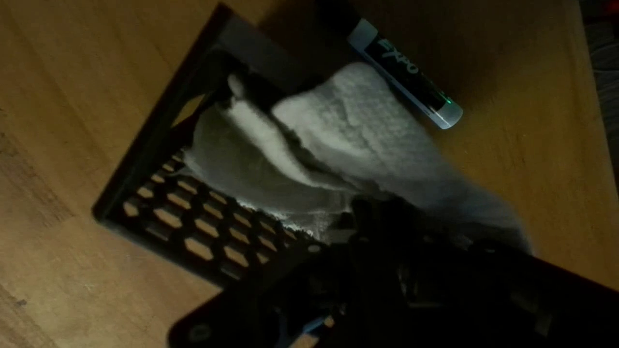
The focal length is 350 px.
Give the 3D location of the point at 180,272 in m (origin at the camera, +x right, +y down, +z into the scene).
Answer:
(-0.099, 0.073, 0.268)

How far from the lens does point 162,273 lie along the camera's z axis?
0.267 meters

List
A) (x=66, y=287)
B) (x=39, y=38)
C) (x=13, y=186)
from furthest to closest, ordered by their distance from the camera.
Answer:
(x=66, y=287) > (x=13, y=186) > (x=39, y=38)

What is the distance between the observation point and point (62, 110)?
227 mm

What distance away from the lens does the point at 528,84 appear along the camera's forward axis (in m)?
0.255

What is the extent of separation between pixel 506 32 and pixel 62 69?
291mm

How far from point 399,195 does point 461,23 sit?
0.157 m

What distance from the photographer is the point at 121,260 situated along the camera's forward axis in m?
0.261

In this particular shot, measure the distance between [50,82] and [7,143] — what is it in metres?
0.050

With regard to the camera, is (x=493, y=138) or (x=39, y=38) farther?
(x=493, y=138)

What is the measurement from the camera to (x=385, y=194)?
0.156 m

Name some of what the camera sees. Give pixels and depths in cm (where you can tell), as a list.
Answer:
- Expo marker (405, 72): 22.7 cm
- cloth (358, 135)
- wooden counter (58, 130): 23.0 cm

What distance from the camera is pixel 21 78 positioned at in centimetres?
21.9

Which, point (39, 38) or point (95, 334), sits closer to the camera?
point (39, 38)

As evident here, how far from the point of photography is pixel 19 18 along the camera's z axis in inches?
8.25

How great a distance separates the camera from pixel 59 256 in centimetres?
25.5

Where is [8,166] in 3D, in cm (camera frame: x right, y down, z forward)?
(-19.8, -0.7, 23.3)

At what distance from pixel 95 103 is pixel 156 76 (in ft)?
0.140
